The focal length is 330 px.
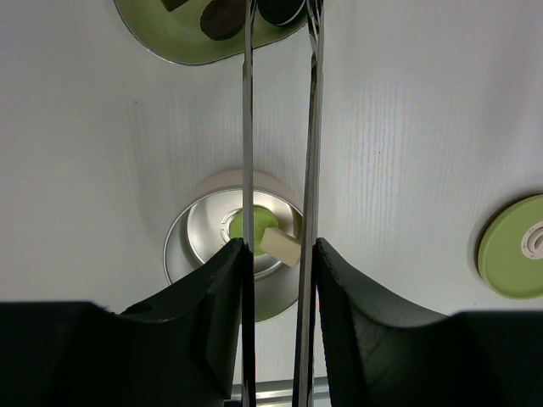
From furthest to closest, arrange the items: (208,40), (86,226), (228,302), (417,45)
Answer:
(86,226)
(417,45)
(208,40)
(228,302)

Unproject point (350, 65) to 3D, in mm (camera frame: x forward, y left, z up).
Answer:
(270, -61, 114)

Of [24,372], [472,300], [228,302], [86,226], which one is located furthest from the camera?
[472,300]

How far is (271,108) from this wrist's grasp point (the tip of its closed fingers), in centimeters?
16.1

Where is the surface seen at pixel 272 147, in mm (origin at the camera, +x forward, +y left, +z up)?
(287, 3, 49)

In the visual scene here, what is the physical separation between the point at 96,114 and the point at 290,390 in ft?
1.14

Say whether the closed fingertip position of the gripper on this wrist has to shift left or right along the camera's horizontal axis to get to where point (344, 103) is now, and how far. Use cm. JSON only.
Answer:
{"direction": "right", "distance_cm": 5.8}

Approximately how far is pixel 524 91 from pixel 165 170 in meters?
0.32

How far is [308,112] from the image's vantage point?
0.28 metres

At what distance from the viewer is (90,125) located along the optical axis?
0.27 metres

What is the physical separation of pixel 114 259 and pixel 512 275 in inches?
15.79

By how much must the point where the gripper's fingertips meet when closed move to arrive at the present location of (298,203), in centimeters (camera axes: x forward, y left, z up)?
(15.1, -1.9, 2.0)

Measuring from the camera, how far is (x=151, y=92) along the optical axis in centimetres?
26.4

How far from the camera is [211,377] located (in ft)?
0.28

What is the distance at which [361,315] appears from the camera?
70 millimetres

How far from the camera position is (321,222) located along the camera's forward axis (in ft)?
1.03

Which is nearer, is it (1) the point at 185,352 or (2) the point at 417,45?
(1) the point at 185,352

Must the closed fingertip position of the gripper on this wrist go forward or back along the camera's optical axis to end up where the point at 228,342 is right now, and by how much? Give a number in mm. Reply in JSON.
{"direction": "back", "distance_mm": 42}

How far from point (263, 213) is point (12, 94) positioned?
0.719ft

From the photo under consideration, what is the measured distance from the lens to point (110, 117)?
0.876 feet

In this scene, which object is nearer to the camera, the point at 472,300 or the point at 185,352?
the point at 185,352

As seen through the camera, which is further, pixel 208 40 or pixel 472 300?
pixel 472 300

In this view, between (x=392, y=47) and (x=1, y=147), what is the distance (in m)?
0.33

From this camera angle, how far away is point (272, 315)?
0.27 m

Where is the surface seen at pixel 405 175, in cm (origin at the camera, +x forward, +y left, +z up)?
(30.6, -12.0, 2.7)

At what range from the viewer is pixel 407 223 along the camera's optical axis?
322 millimetres

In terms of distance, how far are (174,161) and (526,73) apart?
12.37 inches
